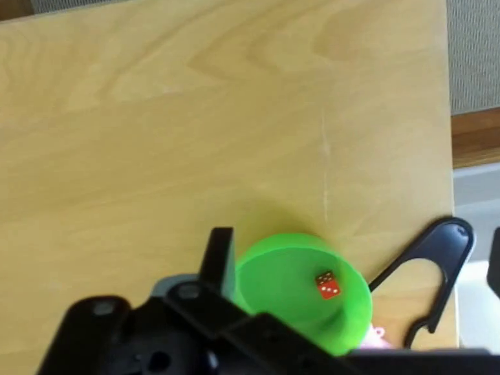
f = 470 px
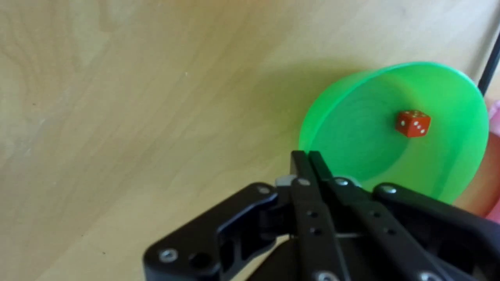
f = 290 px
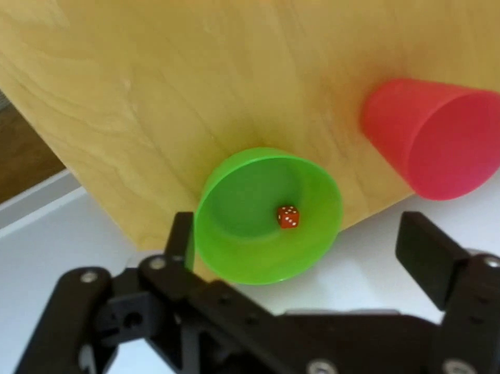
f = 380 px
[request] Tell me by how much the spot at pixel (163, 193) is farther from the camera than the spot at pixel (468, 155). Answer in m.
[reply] 0.055 m
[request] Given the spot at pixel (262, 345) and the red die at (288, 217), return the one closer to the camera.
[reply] The spot at pixel (262, 345)
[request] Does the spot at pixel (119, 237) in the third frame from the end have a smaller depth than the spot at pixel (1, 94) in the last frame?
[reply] Yes
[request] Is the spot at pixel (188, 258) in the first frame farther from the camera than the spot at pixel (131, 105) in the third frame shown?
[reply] Yes
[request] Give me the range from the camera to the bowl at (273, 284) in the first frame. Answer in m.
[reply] 0.393 m
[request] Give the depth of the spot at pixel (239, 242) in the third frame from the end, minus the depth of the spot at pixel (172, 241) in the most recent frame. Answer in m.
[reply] 0.255 m
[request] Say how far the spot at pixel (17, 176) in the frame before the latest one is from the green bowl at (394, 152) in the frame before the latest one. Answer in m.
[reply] 0.285 m
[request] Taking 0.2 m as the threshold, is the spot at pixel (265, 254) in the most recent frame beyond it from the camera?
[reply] Yes
